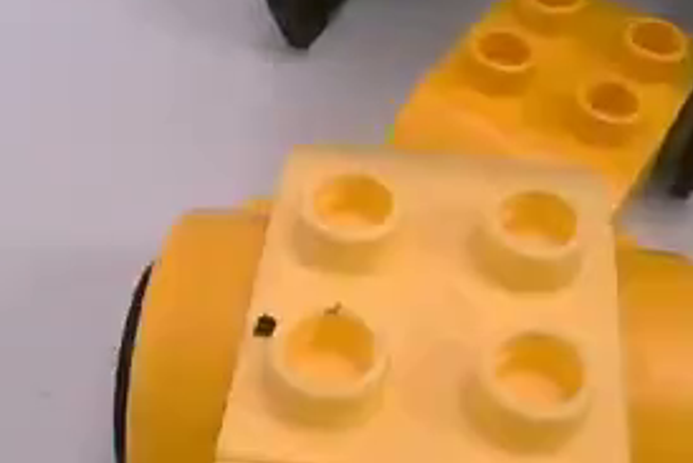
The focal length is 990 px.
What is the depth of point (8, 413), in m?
0.12
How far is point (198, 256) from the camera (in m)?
0.09
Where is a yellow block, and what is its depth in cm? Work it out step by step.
Pixel: (565, 77)
Endpoints: (454, 49), (661, 139)
Size in pixels = sqrt((661 - 454)^2 + (139 - 49)^2) = 226 px
Physical size ≈ 3.1 cm
Depth = focal length * physical size / size in pixels = 990 * 3.1 / 226 = 13.6 cm
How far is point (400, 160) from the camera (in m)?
0.09
